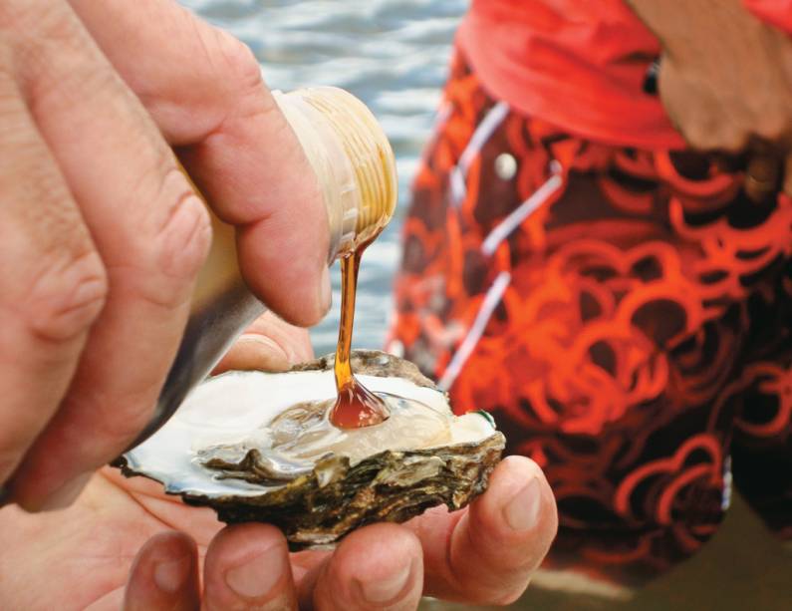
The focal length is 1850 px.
Operator: What is the maximum extent of the oyster shell located at (x=313, y=456)? Answer in a sentence.
Robot: Lengthwise, the oyster shell located at (x=313, y=456) comes in at around 8.5 cm.
Operator: Camera distance of the oyster shell located at (x=313, y=456)? Answer in a sentence.
Robot: The scene depth at the oyster shell located at (x=313, y=456) is 42.1 cm.
